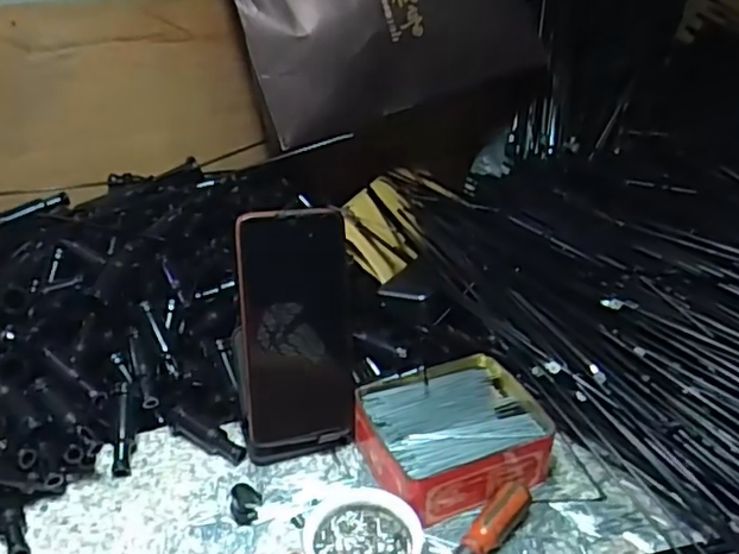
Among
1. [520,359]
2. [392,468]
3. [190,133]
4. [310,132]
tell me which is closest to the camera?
[392,468]

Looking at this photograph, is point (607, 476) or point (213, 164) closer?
point (607, 476)

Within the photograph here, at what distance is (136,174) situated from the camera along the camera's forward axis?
69.1cm

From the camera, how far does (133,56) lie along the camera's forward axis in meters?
0.658

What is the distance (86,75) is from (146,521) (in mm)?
401

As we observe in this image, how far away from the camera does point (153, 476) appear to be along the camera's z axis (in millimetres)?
515

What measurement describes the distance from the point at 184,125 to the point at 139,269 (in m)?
0.181

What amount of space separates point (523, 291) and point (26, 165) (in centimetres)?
46.9

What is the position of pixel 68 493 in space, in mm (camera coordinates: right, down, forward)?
(-215, 154, 500)

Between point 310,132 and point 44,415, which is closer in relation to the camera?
point 44,415

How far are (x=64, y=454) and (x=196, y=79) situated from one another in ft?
1.251

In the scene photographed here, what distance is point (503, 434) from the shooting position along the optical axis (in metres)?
0.515

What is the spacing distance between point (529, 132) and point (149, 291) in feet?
1.434

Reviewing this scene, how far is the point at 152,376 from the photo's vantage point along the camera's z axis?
552 millimetres

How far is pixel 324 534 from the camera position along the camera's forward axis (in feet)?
1.512

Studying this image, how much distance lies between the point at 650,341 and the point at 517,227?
0.166 m

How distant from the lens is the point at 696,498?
475mm

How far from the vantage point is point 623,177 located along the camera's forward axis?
2.113ft

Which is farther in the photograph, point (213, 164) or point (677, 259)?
point (213, 164)

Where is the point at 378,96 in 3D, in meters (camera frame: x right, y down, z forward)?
(0.008, -0.169, 0.659)

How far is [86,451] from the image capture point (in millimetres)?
491

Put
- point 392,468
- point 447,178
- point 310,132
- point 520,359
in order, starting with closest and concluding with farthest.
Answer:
point 392,468 → point 520,359 → point 310,132 → point 447,178

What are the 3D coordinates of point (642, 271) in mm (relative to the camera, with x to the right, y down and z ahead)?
(224, -4, 576)
